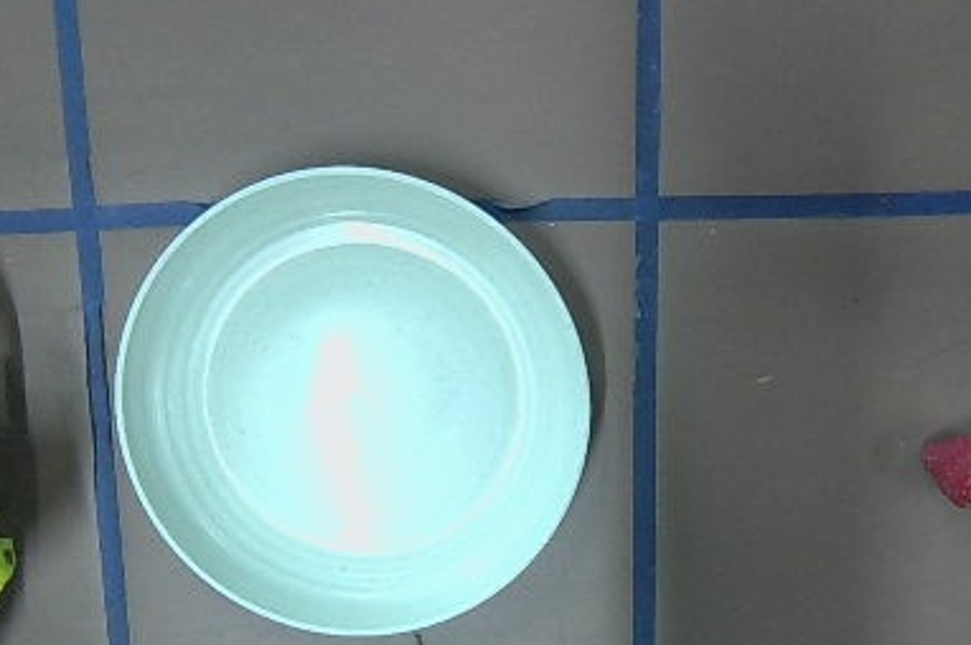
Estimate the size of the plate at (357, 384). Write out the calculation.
Actual span ≈ 19.7 cm
Opposite edges: (115, 401), (588, 401)
Apparent span = 588 - 115 = 473 px
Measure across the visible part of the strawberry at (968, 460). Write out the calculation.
Actual span ≈ 3.0 cm
Opposite edges: (968, 435), (968, 506)
Apparent span = 506 - 435 = 71 px
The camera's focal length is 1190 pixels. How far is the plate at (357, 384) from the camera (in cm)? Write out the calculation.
Distance from the camera = focal length · actual span / apparent span = 1190 · 19.7 / 473 = 49.6 cm
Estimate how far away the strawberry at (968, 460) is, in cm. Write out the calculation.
Distance from the camera = focal length · actual span / apparent span = 1190 · 3.0 / 71 = 50.3 cm
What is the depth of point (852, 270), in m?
0.50
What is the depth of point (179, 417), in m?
0.51
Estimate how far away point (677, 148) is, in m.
0.49
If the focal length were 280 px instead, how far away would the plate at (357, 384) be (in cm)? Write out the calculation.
Distance from the camera = focal length · actual span / apparent span = 280 · 19.7 / 473 = 11.7 cm
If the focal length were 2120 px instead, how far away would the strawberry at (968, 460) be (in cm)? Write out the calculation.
Distance from the camera = focal length · actual span / apparent span = 2120 · 3.0 / 71 = 89.6 cm
